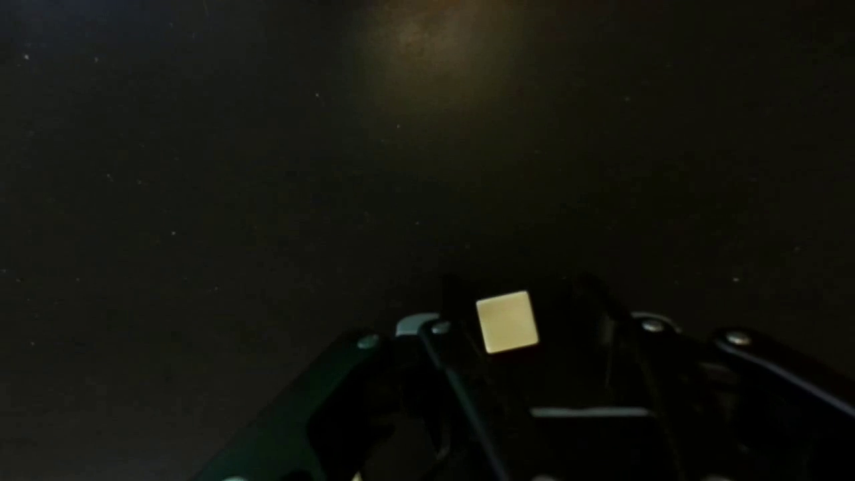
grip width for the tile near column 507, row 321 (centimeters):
2
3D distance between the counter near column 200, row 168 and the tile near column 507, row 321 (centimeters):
13
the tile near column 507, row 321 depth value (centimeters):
18
